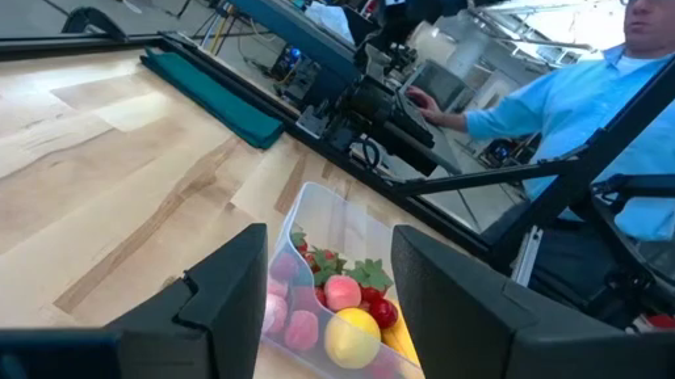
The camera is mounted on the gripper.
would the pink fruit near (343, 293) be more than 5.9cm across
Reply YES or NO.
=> NO
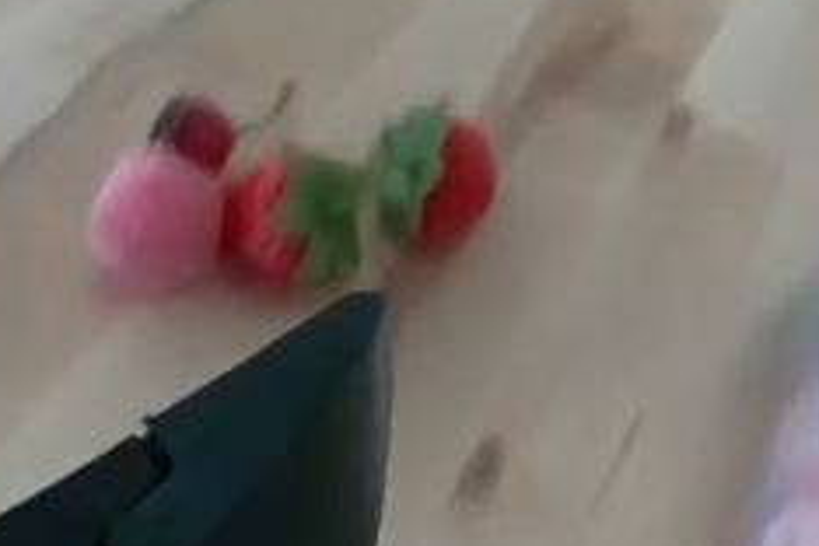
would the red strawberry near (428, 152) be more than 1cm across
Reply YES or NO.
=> YES
